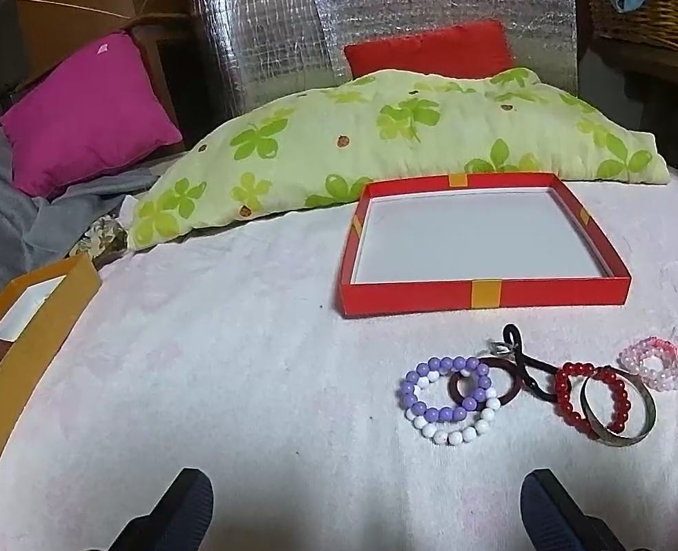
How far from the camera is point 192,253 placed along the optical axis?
587 mm

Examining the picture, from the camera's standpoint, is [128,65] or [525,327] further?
[128,65]

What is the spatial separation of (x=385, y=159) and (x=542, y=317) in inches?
13.45

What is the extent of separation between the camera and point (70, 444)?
318 millimetres

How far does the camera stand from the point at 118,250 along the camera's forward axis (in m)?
0.658

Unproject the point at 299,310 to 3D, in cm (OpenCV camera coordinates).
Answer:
(-3.8, 3.3, 41.0)

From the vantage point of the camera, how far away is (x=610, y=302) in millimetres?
330

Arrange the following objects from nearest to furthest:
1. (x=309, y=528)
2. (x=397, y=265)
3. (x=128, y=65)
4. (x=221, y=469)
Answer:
(x=309, y=528)
(x=221, y=469)
(x=397, y=265)
(x=128, y=65)

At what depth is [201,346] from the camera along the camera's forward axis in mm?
389

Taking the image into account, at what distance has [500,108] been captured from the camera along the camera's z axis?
58.2cm

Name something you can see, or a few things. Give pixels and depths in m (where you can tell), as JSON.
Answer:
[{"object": "red bead bracelet", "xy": [592, 400]}, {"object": "shallow red tray", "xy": [485, 294], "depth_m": 0.345}, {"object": "metal bangle", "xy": [627, 434]}, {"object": "purple bead bracelet", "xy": [433, 386]}, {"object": "white towel", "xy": [226, 410], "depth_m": 0.316}, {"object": "pink bead bracelet", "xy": [654, 363]}]

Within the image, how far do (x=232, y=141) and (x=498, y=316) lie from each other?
1.687 ft

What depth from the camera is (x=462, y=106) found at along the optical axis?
0.607 m

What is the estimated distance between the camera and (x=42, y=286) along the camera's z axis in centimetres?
57.2

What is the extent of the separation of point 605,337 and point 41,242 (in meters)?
0.843

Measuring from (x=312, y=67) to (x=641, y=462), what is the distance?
115.9 centimetres

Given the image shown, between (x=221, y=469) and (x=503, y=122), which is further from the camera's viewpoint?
(x=503, y=122)

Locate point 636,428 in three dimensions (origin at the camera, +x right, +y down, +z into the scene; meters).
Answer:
(0.206, 0.096, 0.225)
